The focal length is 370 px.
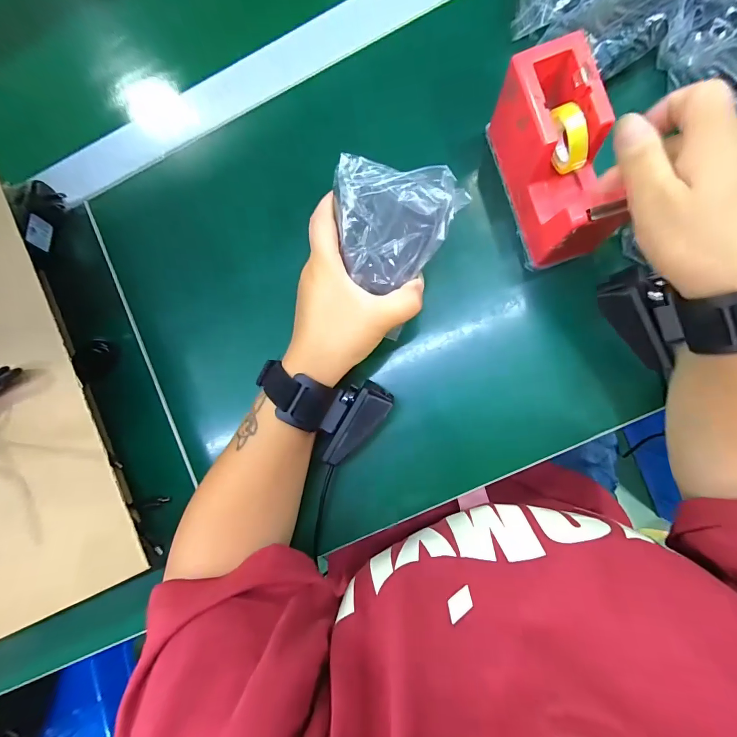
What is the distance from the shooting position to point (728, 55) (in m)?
0.272

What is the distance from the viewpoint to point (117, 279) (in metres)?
0.357

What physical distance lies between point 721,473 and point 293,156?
0.462 m

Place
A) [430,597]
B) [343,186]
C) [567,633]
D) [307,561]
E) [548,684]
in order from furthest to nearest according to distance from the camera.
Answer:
[307,561] > [343,186] > [430,597] > [567,633] > [548,684]

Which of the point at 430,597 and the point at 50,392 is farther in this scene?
the point at 50,392

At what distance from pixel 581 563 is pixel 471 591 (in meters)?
0.069

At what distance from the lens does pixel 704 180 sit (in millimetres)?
182

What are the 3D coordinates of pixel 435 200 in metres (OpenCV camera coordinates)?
(0.041, -0.103, 0.227)

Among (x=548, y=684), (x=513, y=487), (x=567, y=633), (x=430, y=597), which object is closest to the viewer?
(x=548, y=684)

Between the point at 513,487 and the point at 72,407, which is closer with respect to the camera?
the point at 72,407

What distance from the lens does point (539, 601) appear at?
0.204 meters

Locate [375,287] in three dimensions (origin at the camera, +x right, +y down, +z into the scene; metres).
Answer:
(0.005, -0.058, 0.266)

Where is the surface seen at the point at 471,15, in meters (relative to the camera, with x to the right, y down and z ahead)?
(0.093, -0.320, 0.335)

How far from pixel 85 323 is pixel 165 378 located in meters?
0.090

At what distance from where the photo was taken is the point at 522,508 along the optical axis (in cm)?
27.5

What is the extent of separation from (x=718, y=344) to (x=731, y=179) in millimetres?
83

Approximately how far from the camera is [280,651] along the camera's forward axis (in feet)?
0.621

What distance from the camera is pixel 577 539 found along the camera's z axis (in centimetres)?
23.7

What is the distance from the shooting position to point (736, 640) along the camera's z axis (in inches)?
6.34

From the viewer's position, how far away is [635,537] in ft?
0.752

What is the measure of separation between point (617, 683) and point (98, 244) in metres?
0.492

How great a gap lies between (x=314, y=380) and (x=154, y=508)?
0.208 m

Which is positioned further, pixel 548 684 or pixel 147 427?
pixel 147 427
